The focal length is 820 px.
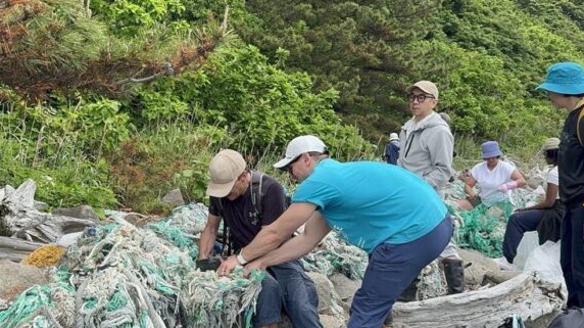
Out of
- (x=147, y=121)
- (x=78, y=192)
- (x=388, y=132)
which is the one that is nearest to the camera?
(x=78, y=192)

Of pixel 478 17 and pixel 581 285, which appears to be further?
pixel 478 17

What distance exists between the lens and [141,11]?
41.3 ft

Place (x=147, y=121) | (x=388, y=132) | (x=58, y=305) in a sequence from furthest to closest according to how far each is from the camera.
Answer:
(x=388, y=132) > (x=147, y=121) > (x=58, y=305)

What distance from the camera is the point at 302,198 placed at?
14.6 ft

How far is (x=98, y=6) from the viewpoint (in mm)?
12439

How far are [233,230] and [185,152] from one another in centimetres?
606

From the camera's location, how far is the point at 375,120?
1749 centimetres

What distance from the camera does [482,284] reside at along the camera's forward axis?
694 centimetres

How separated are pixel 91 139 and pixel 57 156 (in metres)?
0.82

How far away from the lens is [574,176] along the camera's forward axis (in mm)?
5328

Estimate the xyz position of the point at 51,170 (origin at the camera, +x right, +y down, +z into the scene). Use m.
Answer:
(-2.88, 0.07, 9.71)

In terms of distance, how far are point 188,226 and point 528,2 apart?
108ft

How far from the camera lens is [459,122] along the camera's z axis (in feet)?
68.8

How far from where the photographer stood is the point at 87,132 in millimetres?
11026

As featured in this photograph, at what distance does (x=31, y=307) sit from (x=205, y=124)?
856cm

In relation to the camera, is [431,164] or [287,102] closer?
[431,164]

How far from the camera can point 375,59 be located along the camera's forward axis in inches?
687

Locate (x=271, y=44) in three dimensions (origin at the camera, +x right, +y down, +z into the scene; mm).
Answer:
(-414, -2357, 16147)

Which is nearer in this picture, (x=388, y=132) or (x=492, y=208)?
(x=492, y=208)

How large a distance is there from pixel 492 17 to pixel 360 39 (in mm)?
13273

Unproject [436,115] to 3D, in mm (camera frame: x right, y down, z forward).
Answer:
(1154, -384, 6591)

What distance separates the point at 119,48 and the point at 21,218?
2137 millimetres
